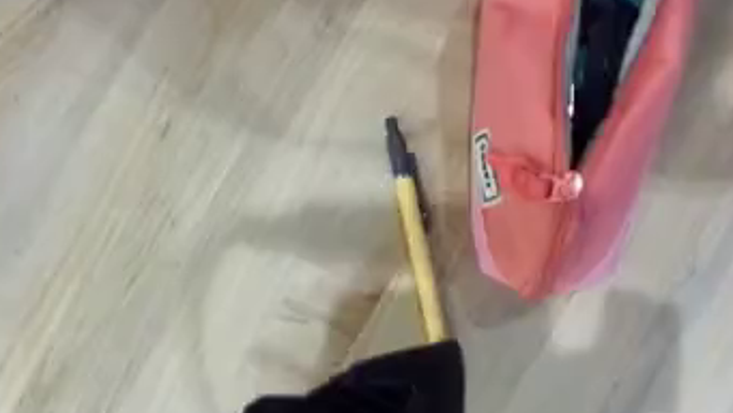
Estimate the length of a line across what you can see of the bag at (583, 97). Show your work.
Real size: about 9.4 cm
Edges: (476, 78), (666, 113)
Size in the image = sqrt((666 - 476)^2 + (113 - 78)^2) = 193 px
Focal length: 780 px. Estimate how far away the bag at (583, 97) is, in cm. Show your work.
Depth = focal length * real size / size in the image = 780 * 9.4 / 193 = 38.0 cm
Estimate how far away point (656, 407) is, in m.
0.444
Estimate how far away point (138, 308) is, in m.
0.424
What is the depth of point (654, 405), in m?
0.444
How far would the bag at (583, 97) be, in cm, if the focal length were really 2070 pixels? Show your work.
Depth = focal length * real size / size in the image = 2070 * 9.4 / 193 = 100.8 cm
